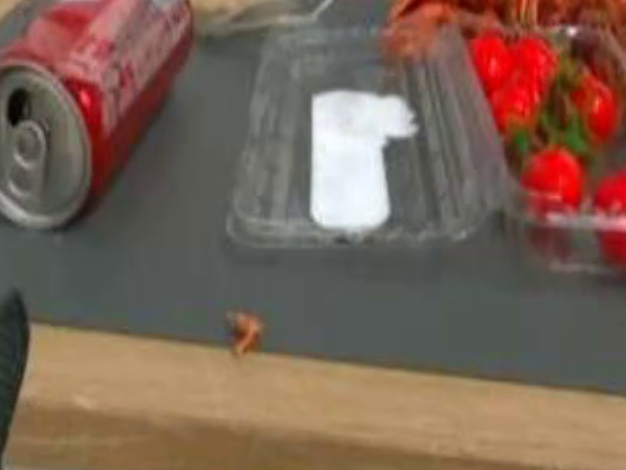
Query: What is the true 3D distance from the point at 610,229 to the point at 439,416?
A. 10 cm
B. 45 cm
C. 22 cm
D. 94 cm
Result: A. 10 cm
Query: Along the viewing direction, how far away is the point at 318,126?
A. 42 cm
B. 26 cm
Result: A. 42 cm
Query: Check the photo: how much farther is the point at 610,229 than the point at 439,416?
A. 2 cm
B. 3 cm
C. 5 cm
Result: C. 5 cm
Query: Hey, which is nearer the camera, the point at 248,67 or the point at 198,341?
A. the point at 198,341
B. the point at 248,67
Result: A. the point at 198,341
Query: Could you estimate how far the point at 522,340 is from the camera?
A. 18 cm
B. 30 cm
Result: B. 30 cm
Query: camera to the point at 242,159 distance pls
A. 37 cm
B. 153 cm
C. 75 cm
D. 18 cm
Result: A. 37 cm
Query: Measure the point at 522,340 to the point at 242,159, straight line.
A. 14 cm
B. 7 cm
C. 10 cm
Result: A. 14 cm
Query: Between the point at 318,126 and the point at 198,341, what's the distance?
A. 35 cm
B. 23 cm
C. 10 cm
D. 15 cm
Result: D. 15 cm
